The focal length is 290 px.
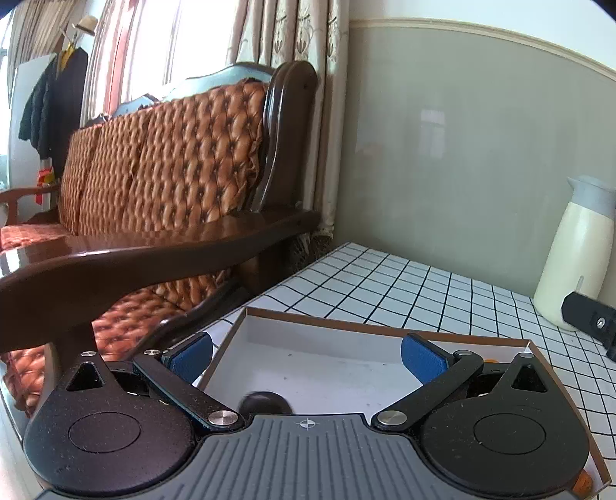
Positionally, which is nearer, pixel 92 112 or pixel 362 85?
pixel 362 85

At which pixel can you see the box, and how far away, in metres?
(308,358), 0.285 metres

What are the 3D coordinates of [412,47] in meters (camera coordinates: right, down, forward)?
(0.234, -0.487, 0.476)

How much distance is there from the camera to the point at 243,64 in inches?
22.91

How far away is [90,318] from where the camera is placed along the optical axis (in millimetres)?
229

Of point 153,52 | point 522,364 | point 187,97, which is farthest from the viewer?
point 153,52

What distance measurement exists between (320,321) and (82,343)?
0.898 ft

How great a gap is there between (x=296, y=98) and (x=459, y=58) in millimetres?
374

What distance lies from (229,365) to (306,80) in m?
0.567

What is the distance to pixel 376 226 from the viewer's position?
2.134 ft

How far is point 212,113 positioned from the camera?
22.41 inches

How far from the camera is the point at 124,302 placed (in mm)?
596

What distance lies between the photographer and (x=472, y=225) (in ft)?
1.758

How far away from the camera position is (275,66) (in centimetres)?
56.4

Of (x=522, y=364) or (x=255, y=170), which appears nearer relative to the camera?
(x=522, y=364)

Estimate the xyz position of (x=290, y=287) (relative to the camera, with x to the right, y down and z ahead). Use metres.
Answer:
(-0.026, 0.033, 0.429)

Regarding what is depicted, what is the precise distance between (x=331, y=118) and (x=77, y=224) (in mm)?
1197

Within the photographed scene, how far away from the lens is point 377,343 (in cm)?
27.9
